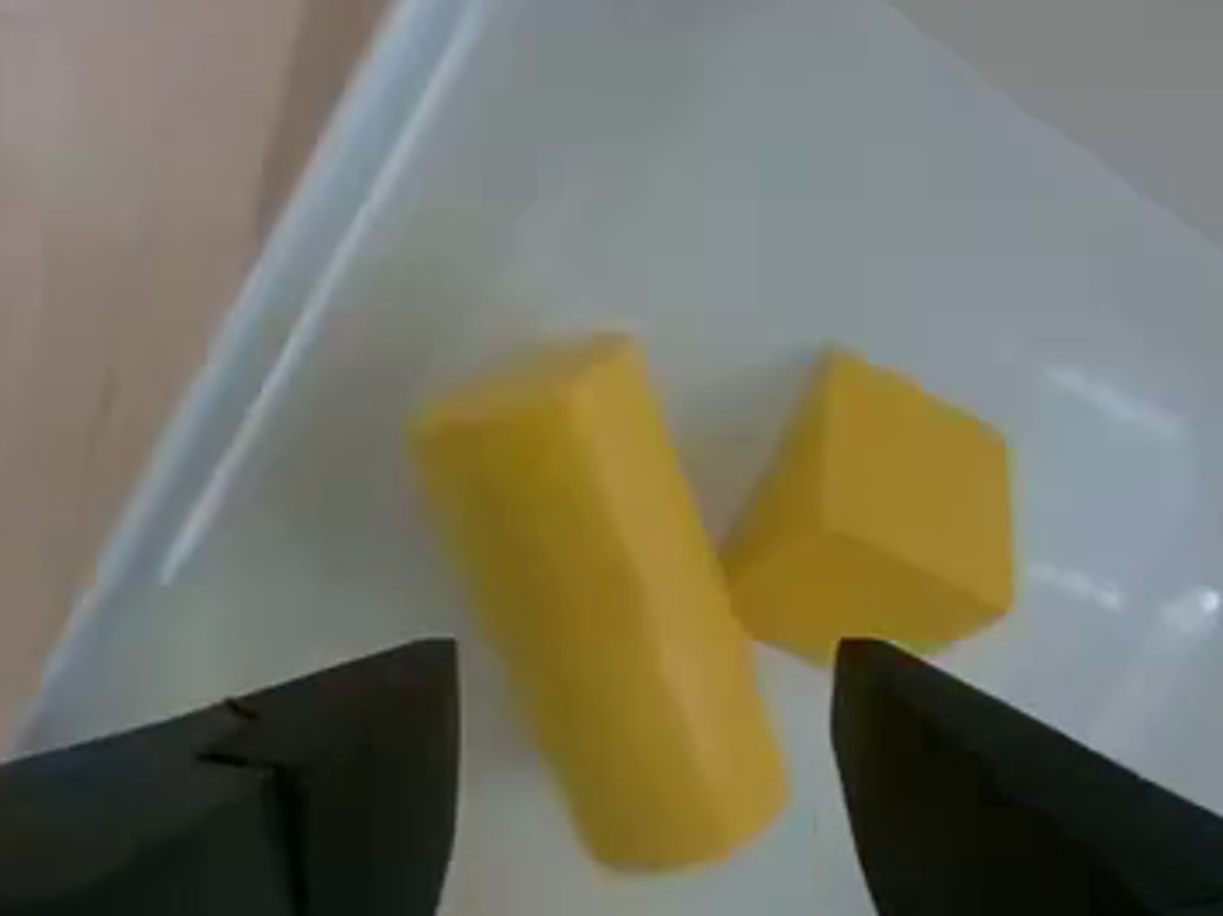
Question: If the bar is going to bump into the cube at (876, 507) by moving sideways, it has to move which way in the picture, right or left?
1: left
2: right
Answer: 2

Question: Which way do you tap the bar, left or right in this view, to open the gap between it and the cube at (876, 507)?
1: right
2: left
Answer: 2

